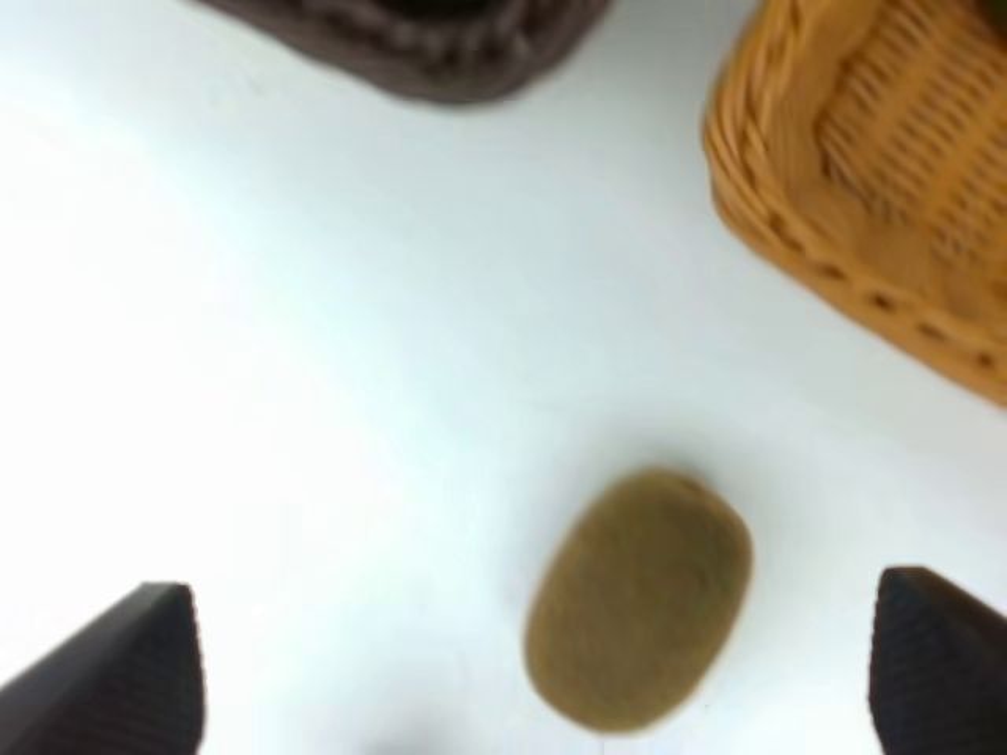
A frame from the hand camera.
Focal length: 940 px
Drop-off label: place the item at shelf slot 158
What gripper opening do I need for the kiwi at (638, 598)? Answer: about 0.056 m
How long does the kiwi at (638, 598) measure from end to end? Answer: about 0.081 m
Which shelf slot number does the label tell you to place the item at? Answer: Slot 158
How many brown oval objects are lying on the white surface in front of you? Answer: One
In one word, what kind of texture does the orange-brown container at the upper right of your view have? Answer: Woven
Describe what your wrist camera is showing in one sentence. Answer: A brown, oval, kiwi-like object lies on a white surface between the two dark gripper fingers, with part of an orange-brown basket at the upper right and part of a dark brown container at the top.
